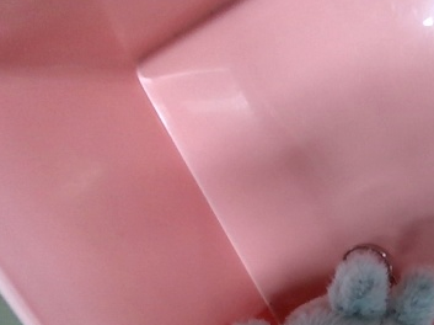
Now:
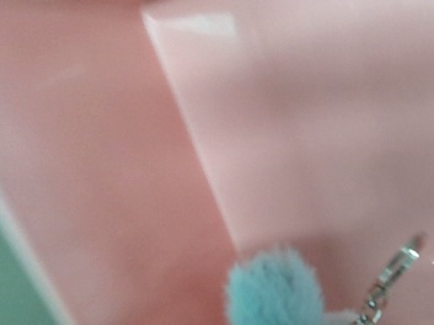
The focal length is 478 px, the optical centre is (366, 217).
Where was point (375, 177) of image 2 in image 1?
[398, 197]
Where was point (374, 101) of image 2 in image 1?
[381, 116]
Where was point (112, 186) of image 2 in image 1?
[125, 249]
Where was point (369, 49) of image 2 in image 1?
[367, 63]
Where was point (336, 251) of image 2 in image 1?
hidden
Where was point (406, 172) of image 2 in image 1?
[429, 185]
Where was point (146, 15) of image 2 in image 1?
[142, 77]
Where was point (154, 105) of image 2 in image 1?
[160, 163]
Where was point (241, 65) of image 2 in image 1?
[241, 108]
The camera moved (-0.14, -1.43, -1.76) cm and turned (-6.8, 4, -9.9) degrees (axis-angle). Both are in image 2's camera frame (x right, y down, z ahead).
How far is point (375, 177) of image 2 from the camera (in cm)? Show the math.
Same point in image 1: (398, 197)
Lens distortion: small
With the camera's turn undone = (398, 197) rotated by (6.8, -4, 9.9) degrees = (373, 143)
Parallax in y = 143 - 177 = -34 px
Pixels from centre = 143 - 217 = -74 px
Depth = (focal length × move down - pixels from centre × move ahead) / parallax = (478 × (-1.43) - (-74) × (-1.76)) / (-34) = (-683.54 - 130.24) / (-34) = -813.78 / (-34) = 23.9 cm
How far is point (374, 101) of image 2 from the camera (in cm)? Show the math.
Same point in image 1: (381, 116)
Lens distortion: small
With the camera's turn undone = (381, 116) rotated by (6.8, -4, 9.9) degrees = (370, 57)
Parallax in y = 57 - 101 = -44 px
Pixels from centre = 57 - 217 = -160 px
Depth = (focal length × move down - pixels from centre × move ahead) / parallax = (478 × (-1.43) - (-160) × (-1.76)) / (-44) = (-683.54 - 281.6) / (-44) = -965.14 / (-44) = 21.9 cm
